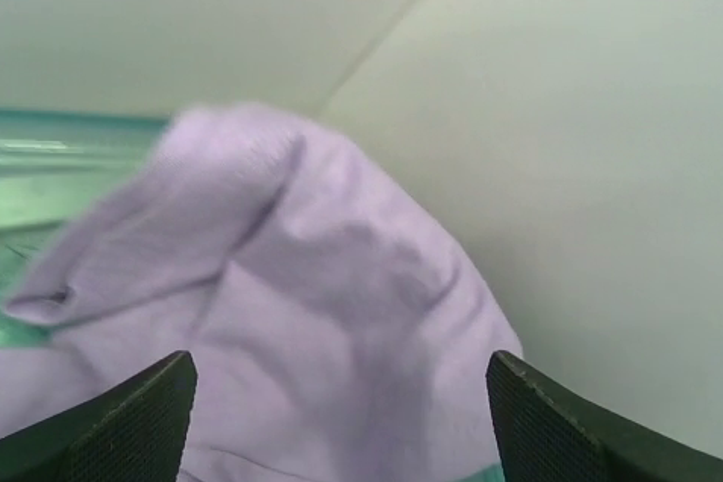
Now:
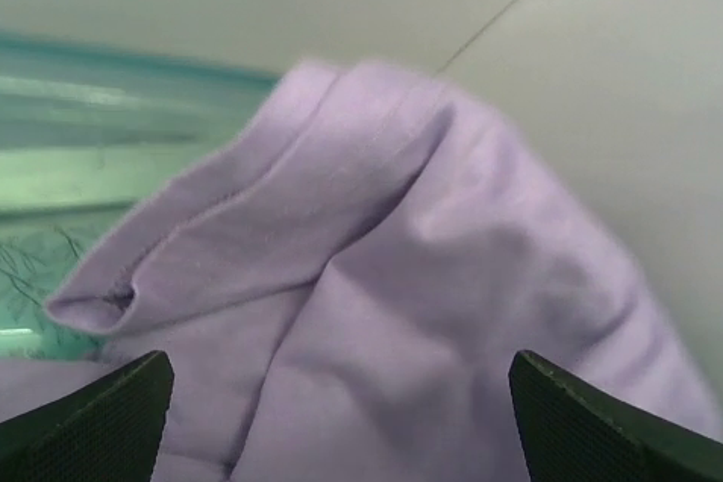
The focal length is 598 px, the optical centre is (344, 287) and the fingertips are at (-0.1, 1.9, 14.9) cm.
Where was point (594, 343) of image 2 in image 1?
[432, 307]
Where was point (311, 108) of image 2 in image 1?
[195, 144]
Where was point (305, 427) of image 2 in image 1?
[225, 394]
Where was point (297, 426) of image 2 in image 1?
[219, 394]
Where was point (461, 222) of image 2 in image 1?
[323, 222]
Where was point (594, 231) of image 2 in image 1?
[425, 221]
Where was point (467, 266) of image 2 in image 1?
[331, 255]
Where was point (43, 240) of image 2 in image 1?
out of view
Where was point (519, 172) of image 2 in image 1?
[363, 181]
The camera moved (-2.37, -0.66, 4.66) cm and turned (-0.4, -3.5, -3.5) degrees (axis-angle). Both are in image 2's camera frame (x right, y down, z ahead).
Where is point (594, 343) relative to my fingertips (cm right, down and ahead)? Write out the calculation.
Match in image 1: (432, 307)
Lens distortion: small
Corrected for the turn = (432, 307) rotated by (0.4, 3.5, 3.5) degrees = (468, 310)
Disparity in x = 468 - 594 = -126 px
Pixels from centre = 468 - 344 = 124 px
Depth = (focal length × move right - pixels from centre × move ahead) / disparity = (598 × (-2.37) - 124 × 4.66) / (-126) = (-1417.26 - 577.84) / (-126) = -1995.1 / (-126) = 15.8 cm
Right of the camera = (x - centre x) × depth / focal length = (594 - 344) × 15.8 / 598 = 6.6 cm
Down from the camera = (y - centre y) × depth / focal length = (343 - 287) × 15.8 / 598 = 1.5 cm
Offset = (right, down, depth) - fingertips = (6.6, 1.5, 15.8) - (-0.1, 1.9, 14.9) = (6.7, -0.4, 0.9) cm
Would closing now pinch that exact spot? no
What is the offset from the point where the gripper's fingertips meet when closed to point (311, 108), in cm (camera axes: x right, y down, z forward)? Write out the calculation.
Match in image 1: (195, 144)
Lens distortion: small
Corrected for the turn = (195, 144) rotated by (0.4, 3.5, 3.5) degrees = (242, 134)
Disparity in x = 242 - 311 = -69 px
Pixels from centre = 242 - 344 = -102 px
Depth = (focal length × move right - pixels from centre × move ahead) / disparity = (598 × (-2.37) - (-102) × 4.66) / (-69) = (-1417.26 - (-475.32)) / (-69) = -941.94 / (-69) = 13.7 cm
Right of the camera = (x - centre x) × depth / focal length = (311 - 344) × 13.7 / 598 = -0.8 cm
Down from the camera = (y - centre y) × depth / focal length = (108 - 287) × 13.7 / 598 = -4.1 cm
Offset = (right, down, depth) - fingertips = (-0.8, -4.1, 13.7) - (-0.1, 1.9, 14.9) = (-0.7, -6.0, -1.2) cm
Would closing now pinch that exact spot? no
